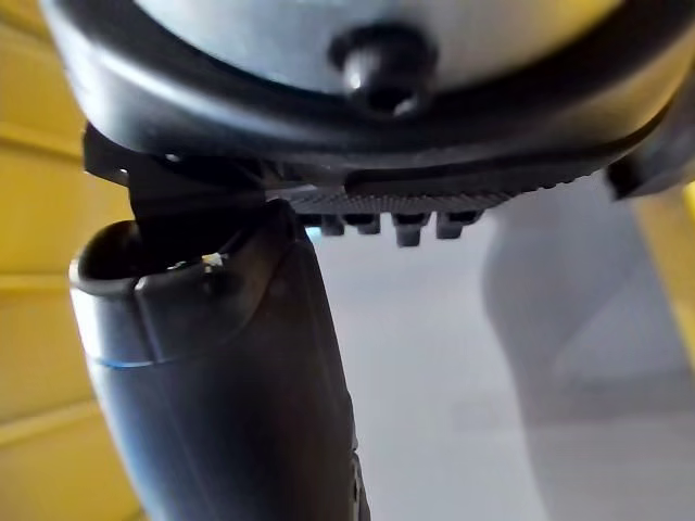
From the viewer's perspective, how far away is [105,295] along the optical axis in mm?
45

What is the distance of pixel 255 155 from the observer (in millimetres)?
54

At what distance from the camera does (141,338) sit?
0.151 feet

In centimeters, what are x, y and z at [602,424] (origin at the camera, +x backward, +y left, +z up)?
(-17.9, -13.5, -8.7)

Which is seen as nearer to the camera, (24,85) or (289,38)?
(289,38)

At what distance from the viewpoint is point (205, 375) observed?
0.050 meters

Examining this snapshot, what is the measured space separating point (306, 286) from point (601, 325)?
0.193 meters

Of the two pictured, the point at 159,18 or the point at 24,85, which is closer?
the point at 159,18

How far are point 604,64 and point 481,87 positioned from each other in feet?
0.066

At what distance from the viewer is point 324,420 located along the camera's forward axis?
2.79 inches

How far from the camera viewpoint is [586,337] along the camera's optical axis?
18.7cm

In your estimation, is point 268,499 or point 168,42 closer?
point 168,42

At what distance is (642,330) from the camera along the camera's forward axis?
0.176 meters

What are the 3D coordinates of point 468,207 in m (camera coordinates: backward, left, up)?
(-0.080, -0.028, 0.014)

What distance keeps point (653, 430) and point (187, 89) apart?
0.247m

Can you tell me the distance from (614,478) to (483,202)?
195 mm

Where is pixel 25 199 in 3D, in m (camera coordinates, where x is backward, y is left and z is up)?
(-0.107, 0.108, 0.022)

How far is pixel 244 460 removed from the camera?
59 millimetres

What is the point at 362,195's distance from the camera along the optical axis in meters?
0.067

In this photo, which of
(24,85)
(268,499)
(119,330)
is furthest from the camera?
(24,85)

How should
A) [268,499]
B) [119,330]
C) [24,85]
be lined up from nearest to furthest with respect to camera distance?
[119,330], [268,499], [24,85]

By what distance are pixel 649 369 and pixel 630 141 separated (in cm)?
18.6
